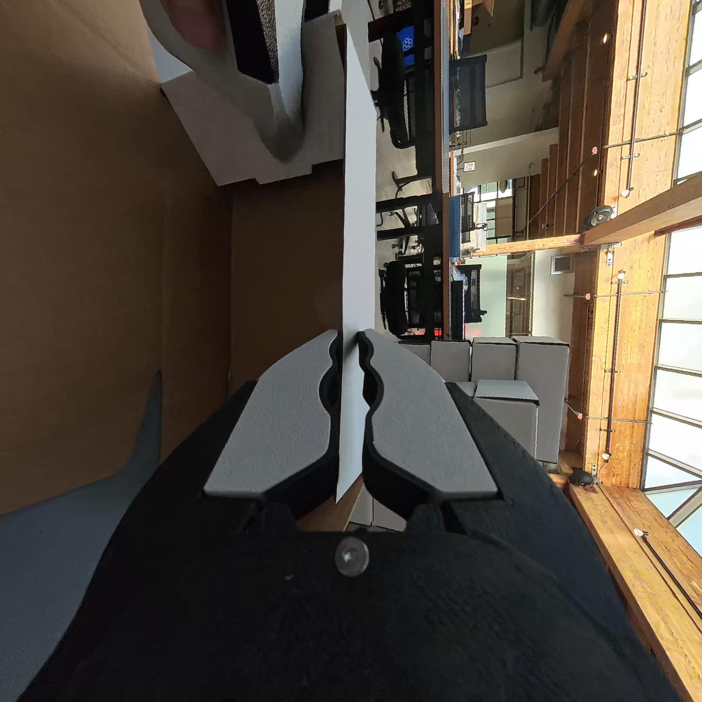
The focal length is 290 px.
Give me the direct distance from the spot at column 301, row 561 to the spot at column 56, row 263.
A) 65 cm B) 30 cm C) 14 cm D) 7 cm
C) 14 cm
Give me the direct distance from the spot at column 128, row 294 to the spot at column 691, row 552.
A) 332 cm B) 3191 cm C) 706 cm D) 1501 cm
C) 706 cm
Give me the direct distance from the spot at column 281, row 224 to the spot at column 450, row 483.
A) 17 cm B) 11 cm
A) 17 cm
